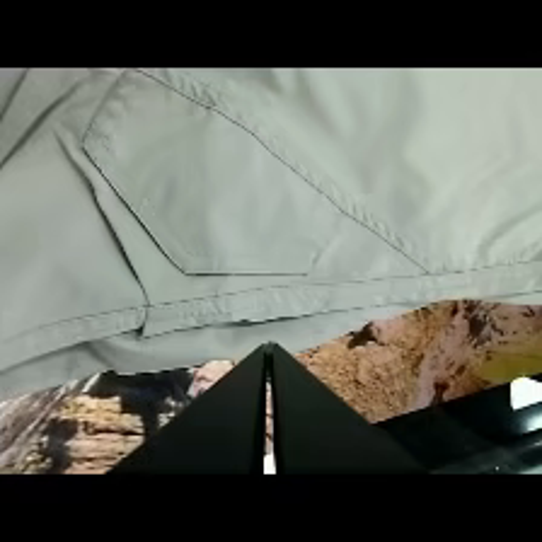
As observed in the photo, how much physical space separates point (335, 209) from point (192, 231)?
0.260ft

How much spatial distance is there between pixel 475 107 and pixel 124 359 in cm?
24.0

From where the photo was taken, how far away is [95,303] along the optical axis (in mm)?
273

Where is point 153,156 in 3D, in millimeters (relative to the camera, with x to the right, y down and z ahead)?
(-46, -58, 272)

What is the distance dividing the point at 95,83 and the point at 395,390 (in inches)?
9.16

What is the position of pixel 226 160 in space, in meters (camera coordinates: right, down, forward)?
(-0.013, -0.058, 0.284)

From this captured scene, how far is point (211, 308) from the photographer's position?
29.0cm

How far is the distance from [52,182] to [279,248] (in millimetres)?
115

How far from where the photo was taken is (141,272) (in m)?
0.28

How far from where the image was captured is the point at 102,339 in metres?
0.27

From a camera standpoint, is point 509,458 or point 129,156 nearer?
point 129,156

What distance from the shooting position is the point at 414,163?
323 mm

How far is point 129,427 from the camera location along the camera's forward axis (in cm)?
28.8

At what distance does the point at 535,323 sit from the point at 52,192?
30.2 cm

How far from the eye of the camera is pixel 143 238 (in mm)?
275

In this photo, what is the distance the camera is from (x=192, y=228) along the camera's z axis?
283mm

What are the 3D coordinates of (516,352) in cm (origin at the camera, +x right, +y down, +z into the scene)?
(16.9, 4.6, 37.2)

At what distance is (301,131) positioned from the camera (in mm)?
297

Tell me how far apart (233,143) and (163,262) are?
67mm
